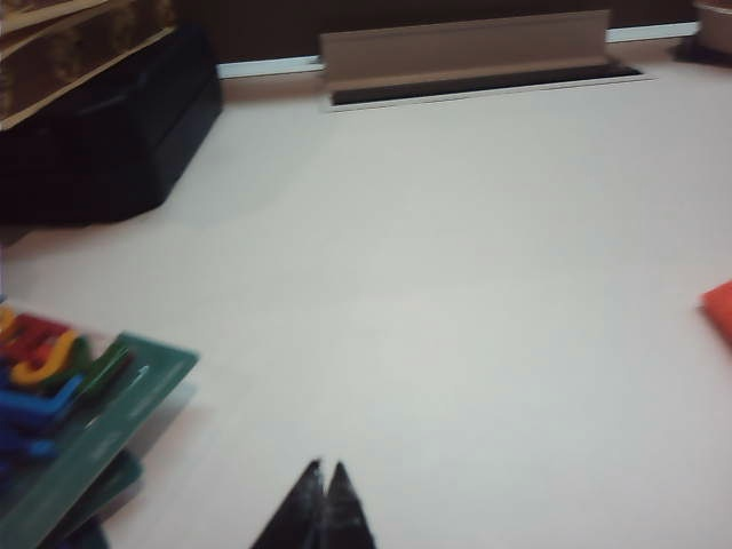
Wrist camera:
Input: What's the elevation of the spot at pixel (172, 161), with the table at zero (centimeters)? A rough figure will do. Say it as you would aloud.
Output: Two centimetres.
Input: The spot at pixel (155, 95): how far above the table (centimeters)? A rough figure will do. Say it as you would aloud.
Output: Seven centimetres.
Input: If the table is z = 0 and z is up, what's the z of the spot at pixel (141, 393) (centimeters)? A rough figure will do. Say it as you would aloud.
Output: Three centimetres.
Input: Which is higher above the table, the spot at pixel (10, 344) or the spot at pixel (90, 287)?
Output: The spot at pixel (10, 344).
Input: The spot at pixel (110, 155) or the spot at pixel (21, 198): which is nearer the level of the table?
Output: The spot at pixel (21, 198).
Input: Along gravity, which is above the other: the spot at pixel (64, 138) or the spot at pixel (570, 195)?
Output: The spot at pixel (64, 138).
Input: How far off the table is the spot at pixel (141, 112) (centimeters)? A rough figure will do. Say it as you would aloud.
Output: Seven centimetres.
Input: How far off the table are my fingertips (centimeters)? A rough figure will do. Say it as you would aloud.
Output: Twelve centimetres.
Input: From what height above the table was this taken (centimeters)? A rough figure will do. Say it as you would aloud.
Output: Twenty centimetres.
